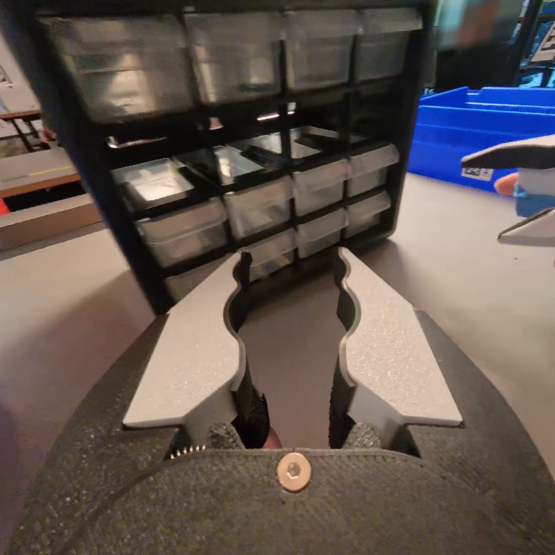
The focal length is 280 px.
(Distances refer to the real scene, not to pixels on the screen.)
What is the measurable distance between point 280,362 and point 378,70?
24.0 cm

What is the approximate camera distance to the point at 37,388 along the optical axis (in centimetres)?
22.0

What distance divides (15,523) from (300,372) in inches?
6.87

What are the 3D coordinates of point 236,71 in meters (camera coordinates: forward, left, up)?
(0.169, 0.023, 0.120)

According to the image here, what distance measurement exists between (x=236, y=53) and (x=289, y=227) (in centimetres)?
12.3

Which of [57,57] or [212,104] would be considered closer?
[57,57]

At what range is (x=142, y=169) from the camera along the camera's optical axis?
0.582 ft

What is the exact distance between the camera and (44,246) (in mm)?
404

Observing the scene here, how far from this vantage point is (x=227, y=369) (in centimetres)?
7.4

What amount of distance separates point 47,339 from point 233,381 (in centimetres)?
27.1

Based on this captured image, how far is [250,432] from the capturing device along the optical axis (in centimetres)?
17.1

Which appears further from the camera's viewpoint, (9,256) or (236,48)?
(9,256)

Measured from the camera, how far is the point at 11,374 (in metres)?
0.233

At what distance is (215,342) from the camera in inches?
3.26

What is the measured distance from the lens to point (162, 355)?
0.261ft

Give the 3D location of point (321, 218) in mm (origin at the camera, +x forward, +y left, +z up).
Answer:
(261, -42, 54)

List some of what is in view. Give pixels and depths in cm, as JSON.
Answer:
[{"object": "grey table", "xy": [465, 311], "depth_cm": 22.9}, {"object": "blue bin", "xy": [518, 123], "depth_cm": 33.6}]

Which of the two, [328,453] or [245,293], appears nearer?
[328,453]
